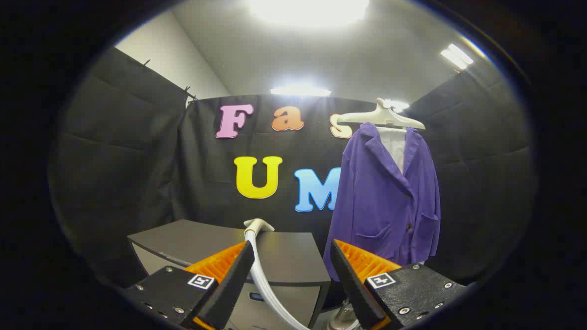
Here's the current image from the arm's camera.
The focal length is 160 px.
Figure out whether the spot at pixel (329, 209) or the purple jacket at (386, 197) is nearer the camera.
purple jacket at (386, 197)

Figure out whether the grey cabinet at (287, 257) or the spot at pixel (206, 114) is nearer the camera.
grey cabinet at (287, 257)

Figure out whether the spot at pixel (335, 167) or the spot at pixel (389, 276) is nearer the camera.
spot at pixel (389, 276)

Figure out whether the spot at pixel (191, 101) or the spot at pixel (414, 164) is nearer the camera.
spot at pixel (414, 164)

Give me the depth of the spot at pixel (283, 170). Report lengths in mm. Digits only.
1039

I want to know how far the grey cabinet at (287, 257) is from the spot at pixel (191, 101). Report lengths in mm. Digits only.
1412

